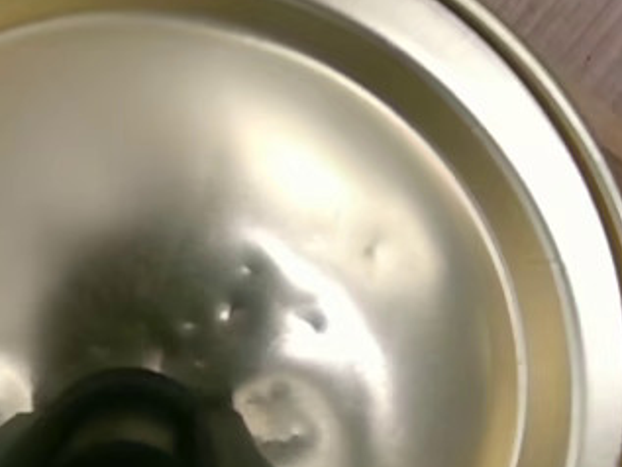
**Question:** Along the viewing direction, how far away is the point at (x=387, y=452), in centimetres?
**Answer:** 13.9 centimetres

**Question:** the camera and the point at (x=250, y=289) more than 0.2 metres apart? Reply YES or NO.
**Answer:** NO

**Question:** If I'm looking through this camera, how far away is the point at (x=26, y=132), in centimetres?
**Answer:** 12.4 centimetres

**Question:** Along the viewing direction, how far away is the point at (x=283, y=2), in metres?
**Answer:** 0.122 metres

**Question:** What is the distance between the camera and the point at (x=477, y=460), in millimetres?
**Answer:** 141 millimetres

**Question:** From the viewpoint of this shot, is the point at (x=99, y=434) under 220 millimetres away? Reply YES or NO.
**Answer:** YES

